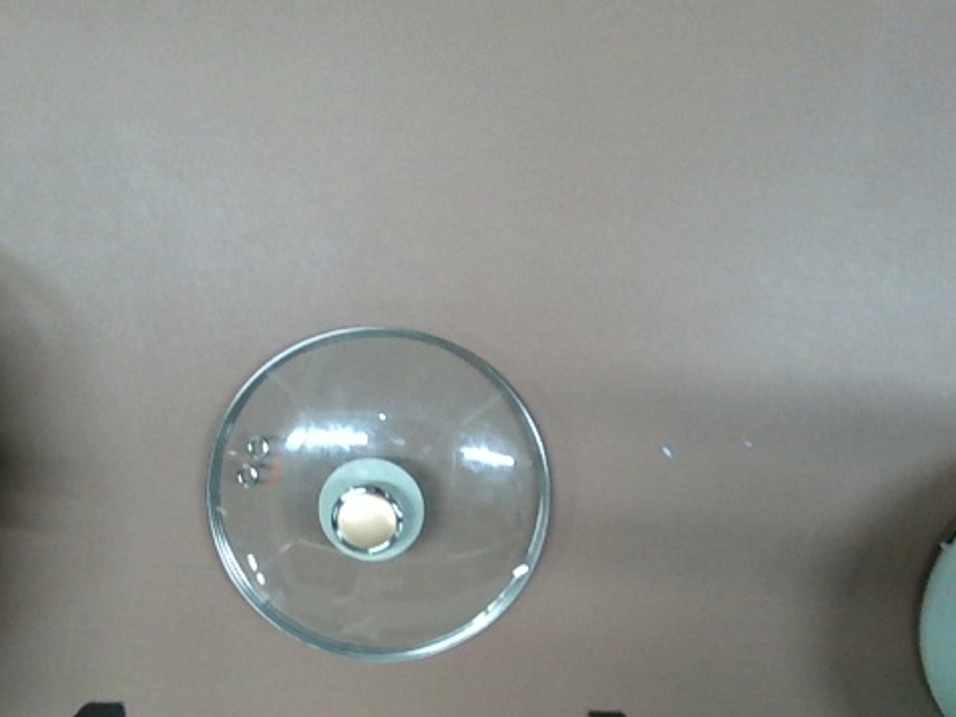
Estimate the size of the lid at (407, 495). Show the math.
Real size: about 24.0 cm
Opposite edges: (208, 476), (546, 509)
Apparent size = sqrt((546 - 208)^2 + (509 - 476)^2) = 340 px
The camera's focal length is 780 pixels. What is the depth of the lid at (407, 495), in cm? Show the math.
Distance from the camera = focal length * real size / apparent size = 780 * 24.0 / 340 = 55.1 cm
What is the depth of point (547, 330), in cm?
52.8
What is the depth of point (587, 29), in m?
0.49
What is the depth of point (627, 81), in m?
0.50
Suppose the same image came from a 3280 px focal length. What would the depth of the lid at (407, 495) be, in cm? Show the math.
Distance from the camera = focal length * real size / apparent size = 3280 * 24.0 / 340 = 231.5 cm
